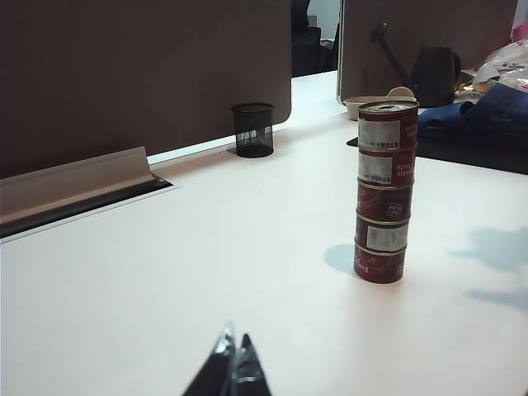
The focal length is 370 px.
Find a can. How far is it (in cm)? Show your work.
Position in the image: (388, 121)
Endpoints: (359, 124), (416, 124)
Apparent size = 416 - 359 = 57 px
Real size ~ 4.8 cm
Distance from the camera = focal length * real size / apparent size = 370 * 4.8 / 57 = 31.2 cm
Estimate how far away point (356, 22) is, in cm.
102.7
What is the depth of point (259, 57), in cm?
85.1
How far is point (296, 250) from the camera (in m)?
0.457
